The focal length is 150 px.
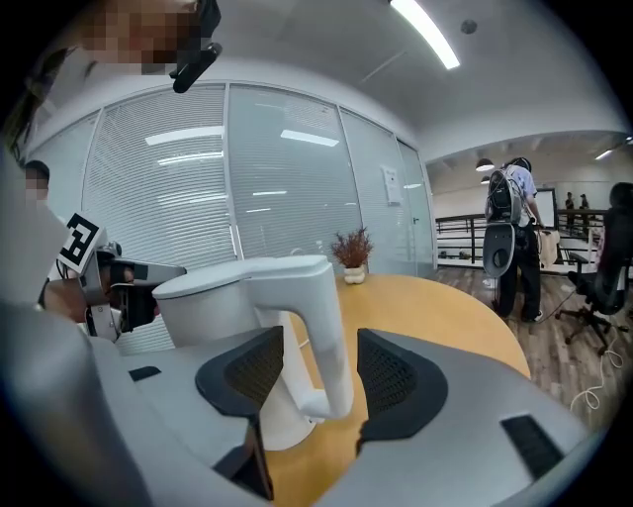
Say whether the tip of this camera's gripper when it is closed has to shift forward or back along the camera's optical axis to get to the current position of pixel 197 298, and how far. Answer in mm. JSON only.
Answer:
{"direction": "back", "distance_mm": 21}

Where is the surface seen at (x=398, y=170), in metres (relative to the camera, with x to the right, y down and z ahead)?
(1.052, -1.100, 1.697)

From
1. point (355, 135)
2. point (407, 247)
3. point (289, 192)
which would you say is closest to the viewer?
point (289, 192)

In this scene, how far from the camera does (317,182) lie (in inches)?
42.96

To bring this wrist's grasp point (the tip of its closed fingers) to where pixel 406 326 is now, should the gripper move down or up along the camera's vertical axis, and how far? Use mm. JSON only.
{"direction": "down", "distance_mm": 129}

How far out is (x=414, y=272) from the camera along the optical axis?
1946mm

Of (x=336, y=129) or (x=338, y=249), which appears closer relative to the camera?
(x=338, y=249)

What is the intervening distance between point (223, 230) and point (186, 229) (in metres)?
0.22

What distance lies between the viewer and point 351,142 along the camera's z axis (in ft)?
4.17

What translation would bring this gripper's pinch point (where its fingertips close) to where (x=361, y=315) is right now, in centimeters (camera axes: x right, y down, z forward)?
(13.5, 13.2, 31.4)

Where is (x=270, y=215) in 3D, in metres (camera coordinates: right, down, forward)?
(-0.310, -0.248, 0.923)

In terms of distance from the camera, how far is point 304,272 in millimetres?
87

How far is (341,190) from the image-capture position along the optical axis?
3.978 ft

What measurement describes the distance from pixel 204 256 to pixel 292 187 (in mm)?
723

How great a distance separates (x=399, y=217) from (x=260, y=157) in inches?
63.59

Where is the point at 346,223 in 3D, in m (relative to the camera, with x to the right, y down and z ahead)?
(0.239, -0.260, 1.245)

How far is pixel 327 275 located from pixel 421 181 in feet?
9.70

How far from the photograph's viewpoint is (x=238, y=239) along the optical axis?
0.83m

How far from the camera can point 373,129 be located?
4.813 feet

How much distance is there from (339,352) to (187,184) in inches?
42.70

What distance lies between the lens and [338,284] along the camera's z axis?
737 millimetres

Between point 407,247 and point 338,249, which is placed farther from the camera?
point 407,247

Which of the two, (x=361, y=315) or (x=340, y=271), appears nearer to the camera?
(x=361, y=315)

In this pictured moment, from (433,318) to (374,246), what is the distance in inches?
45.93

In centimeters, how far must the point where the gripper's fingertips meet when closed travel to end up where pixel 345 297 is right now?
49.8

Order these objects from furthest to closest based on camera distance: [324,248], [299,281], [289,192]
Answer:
[324,248] → [289,192] → [299,281]

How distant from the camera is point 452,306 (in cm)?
34.6
